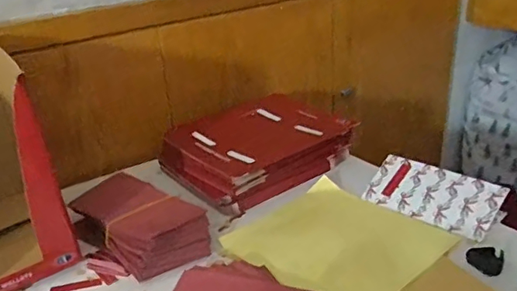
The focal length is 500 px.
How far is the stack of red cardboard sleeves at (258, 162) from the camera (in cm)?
82.5
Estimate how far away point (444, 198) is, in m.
0.688
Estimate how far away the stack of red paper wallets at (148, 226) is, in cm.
66.7
